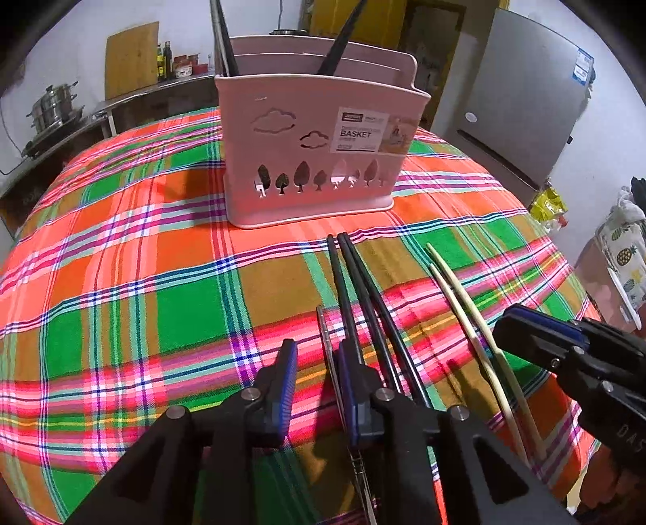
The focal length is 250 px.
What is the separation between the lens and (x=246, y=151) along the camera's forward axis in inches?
5.19

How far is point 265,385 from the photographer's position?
84mm

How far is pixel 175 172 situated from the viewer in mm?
201

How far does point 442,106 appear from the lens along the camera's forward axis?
210.1cm

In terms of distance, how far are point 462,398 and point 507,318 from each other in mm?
55

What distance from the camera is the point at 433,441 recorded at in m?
0.06

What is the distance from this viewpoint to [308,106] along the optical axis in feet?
0.39

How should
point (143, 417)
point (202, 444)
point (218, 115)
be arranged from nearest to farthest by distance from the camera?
point (202, 444)
point (143, 417)
point (218, 115)

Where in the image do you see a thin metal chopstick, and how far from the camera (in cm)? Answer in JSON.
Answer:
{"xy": [325, 335], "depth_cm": 13.3}

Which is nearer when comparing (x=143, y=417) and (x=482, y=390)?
(x=143, y=417)

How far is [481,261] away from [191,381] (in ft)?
0.76

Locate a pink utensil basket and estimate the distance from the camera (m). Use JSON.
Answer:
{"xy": [318, 158], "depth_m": 0.152}

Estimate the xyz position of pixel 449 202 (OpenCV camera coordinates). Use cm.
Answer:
(13.8, -8.4, 22.8)

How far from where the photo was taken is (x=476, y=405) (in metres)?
0.11

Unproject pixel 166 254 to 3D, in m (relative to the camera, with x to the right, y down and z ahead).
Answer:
(-0.106, -0.019, 0.148)

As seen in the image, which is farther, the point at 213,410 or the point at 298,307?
the point at 298,307

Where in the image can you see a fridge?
(532, 101)

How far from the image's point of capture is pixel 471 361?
132mm

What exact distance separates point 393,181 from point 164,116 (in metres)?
1.50

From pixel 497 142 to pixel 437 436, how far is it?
3.997 feet
